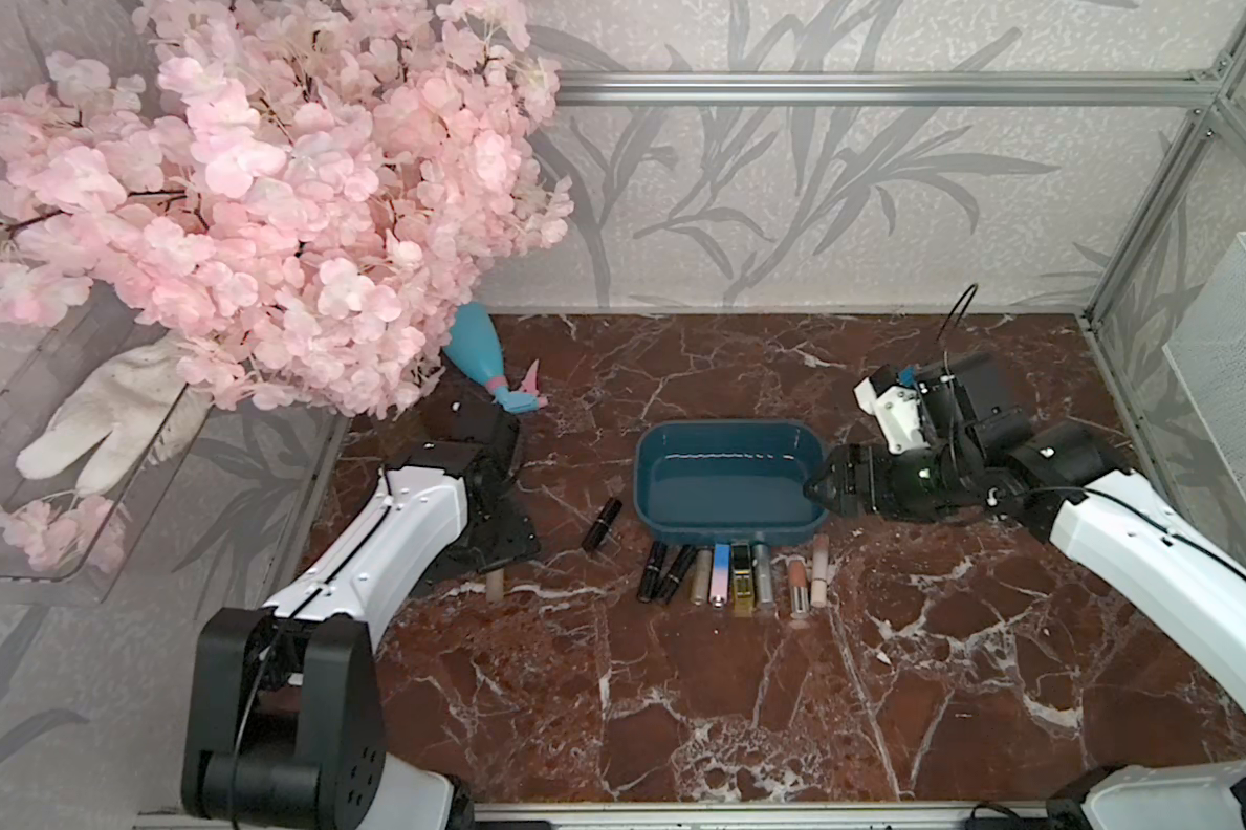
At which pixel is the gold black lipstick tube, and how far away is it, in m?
(744, 551), 0.946 m
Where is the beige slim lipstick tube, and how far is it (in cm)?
(702, 558), 94.9 cm
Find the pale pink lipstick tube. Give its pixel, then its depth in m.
(821, 545), 0.966 m
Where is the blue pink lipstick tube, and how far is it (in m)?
(721, 558), 0.943 m
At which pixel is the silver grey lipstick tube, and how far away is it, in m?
(762, 560), 0.945 m
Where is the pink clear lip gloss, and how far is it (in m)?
(796, 567), 0.944 m
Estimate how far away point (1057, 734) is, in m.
0.831
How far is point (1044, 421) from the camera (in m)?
1.101
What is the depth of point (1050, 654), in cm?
88.9
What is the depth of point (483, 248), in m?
0.743
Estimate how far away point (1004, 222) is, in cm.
115.6
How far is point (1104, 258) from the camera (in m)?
1.198
